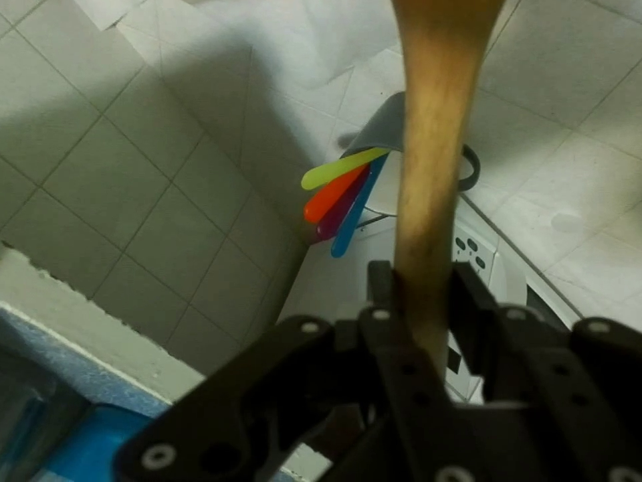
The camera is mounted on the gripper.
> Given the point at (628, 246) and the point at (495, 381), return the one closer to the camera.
The point at (495, 381).
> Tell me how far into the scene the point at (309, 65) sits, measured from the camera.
Approx. 49.6 cm.
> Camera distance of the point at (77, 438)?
Approx. 33.7 cm.
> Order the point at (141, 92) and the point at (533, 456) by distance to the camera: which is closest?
The point at (533, 456).
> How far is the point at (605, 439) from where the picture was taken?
Approx. 7.6 cm.
